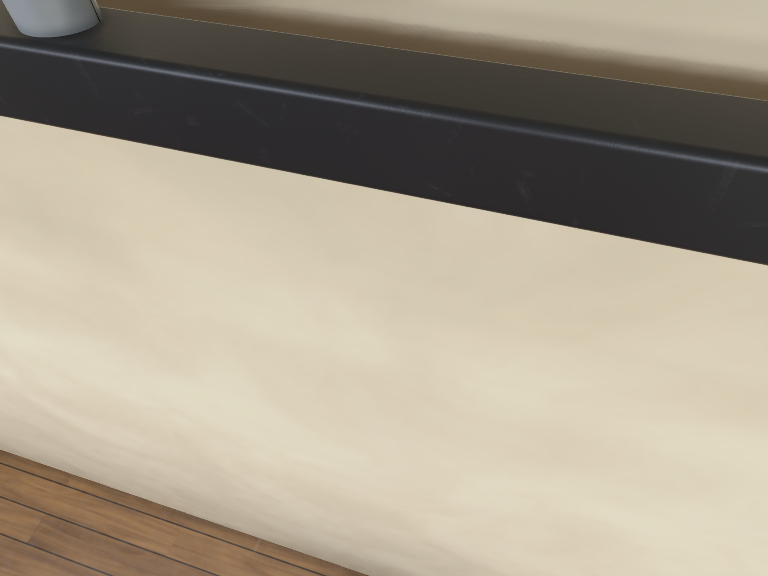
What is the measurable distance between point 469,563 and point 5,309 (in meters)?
1.279

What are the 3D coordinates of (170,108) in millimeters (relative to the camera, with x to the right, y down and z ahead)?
(-86, -72, 179)

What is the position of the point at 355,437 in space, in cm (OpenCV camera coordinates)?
(-4.9, 25.5, 76.1)

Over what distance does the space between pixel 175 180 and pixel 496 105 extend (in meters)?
0.333

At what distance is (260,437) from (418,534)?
21.94 inches

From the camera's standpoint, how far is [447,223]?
34.5cm

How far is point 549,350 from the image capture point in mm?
430

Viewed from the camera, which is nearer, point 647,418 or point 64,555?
point 647,418

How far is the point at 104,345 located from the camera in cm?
76.4

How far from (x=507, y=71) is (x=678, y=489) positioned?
0.626 m

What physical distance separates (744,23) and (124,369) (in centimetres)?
94.2

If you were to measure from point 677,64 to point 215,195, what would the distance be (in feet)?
1.129

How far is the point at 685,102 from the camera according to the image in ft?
0.505

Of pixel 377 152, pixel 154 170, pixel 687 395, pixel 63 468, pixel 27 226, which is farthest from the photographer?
pixel 63 468

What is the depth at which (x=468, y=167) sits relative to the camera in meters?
0.162

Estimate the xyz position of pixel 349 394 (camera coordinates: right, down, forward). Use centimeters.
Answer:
(-4.9, 15.2, 63.5)

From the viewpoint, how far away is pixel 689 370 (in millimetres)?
396

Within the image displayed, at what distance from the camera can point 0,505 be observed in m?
2.314

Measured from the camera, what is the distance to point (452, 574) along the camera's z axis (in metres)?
1.493

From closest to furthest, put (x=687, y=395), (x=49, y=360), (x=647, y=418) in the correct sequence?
1. (x=687, y=395)
2. (x=647, y=418)
3. (x=49, y=360)

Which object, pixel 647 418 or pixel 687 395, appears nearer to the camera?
pixel 687 395

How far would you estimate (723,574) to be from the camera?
2.508 ft

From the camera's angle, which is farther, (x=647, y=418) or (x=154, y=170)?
(x=647, y=418)
